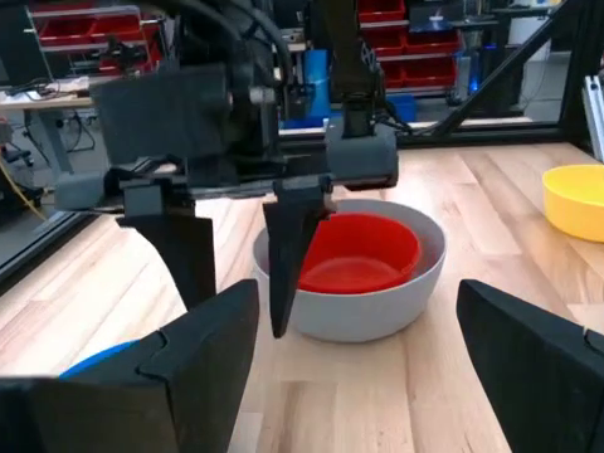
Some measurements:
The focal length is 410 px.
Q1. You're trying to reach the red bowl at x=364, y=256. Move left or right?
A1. right

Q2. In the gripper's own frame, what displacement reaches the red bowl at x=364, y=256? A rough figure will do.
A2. 27 millimeters right, then 102 millimeters down, then 264 millimeters forward

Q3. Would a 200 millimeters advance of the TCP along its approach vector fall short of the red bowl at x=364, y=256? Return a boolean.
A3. true

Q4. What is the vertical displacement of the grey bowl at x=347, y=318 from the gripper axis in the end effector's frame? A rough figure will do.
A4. 103 millimeters down

